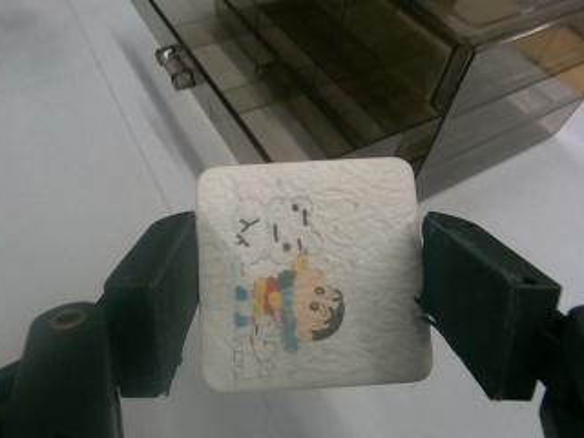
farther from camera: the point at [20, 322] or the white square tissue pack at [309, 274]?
point at [20, 322]
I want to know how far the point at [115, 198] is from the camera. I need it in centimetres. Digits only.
22.8
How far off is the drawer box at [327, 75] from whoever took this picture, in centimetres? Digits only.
22.2
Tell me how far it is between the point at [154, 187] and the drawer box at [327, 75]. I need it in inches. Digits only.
4.7
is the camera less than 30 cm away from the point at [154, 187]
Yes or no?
yes
